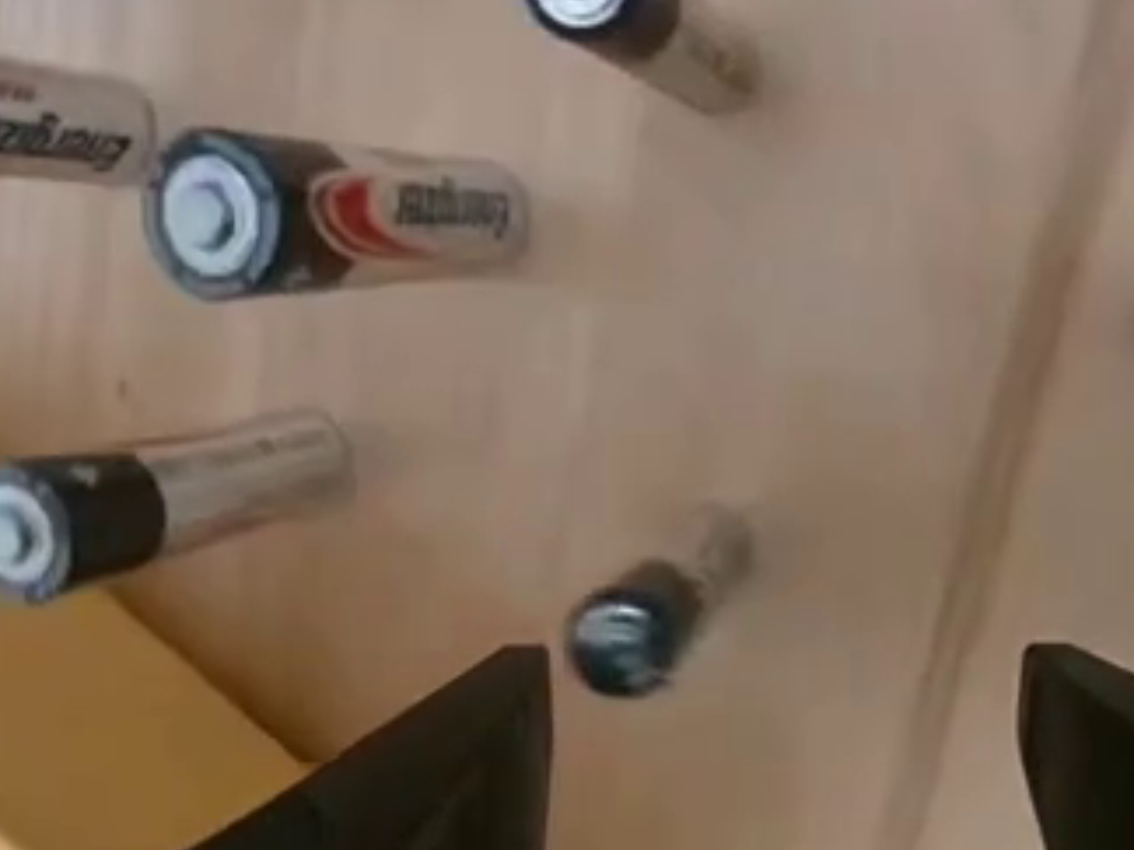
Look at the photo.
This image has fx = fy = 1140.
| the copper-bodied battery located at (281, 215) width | 1.3 centimeters |
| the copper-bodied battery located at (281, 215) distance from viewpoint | 9.7 centimeters |
